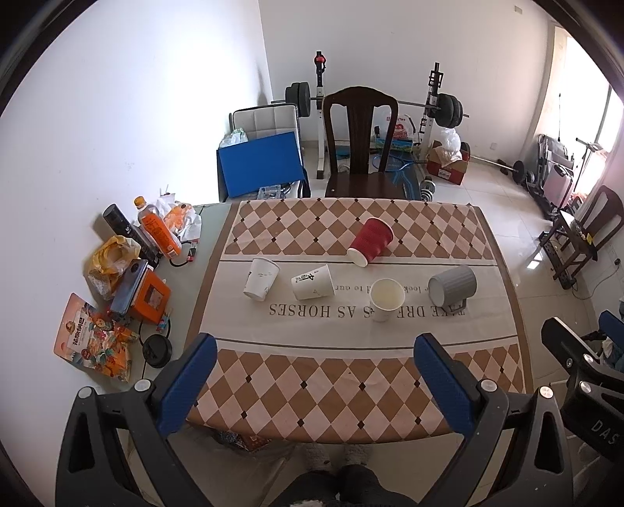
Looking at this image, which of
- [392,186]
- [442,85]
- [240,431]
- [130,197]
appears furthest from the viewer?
[442,85]

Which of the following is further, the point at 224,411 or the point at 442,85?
the point at 442,85

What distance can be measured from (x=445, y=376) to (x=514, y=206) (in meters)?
2.724

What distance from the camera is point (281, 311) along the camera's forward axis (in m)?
0.560

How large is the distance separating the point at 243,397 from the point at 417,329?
0.419 m

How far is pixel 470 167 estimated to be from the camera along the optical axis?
2.169 meters

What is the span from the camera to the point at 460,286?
1.570 feet

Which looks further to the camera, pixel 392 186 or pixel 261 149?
pixel 392 186

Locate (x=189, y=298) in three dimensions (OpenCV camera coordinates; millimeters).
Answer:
(-345, 95, 595)

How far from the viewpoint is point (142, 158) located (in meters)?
0.598

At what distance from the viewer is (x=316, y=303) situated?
0.568m

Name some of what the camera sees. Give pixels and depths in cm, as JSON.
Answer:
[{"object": "white cup", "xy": [261, 278], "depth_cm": 55.0}, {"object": "dark wooden chair", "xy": [360, 144], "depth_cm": 126.4}, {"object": "orange box", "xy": [150, 298], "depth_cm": 51.8}, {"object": "checkered tablecloth", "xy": [312, 374], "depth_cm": 47.1}, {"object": "grey ribbed mug", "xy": [452, 289], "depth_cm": 47.8}, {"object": "red paper cup", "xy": [370, 241], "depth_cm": 58.0}]

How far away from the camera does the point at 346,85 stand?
1.778m

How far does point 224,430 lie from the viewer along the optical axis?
403mm

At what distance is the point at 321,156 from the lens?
2176 mm

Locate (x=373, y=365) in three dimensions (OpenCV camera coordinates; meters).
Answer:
(0.128, 0.217, 0.471)

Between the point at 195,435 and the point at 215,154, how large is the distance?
1.301 m

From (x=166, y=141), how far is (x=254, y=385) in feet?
2.928
